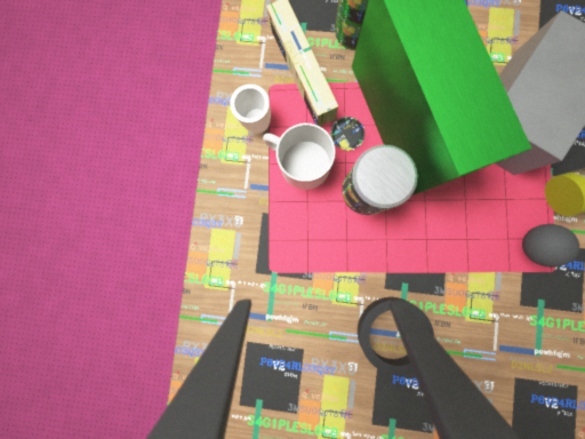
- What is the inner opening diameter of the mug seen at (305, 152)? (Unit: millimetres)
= 73
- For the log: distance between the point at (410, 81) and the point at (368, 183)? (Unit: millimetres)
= 113
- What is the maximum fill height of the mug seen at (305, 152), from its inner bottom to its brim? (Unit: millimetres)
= 67
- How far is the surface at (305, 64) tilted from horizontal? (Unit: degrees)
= 0
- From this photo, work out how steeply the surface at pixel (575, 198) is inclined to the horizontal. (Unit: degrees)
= 90
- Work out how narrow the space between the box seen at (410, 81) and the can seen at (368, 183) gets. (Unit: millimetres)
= 13
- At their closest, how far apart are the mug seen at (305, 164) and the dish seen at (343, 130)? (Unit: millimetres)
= 15
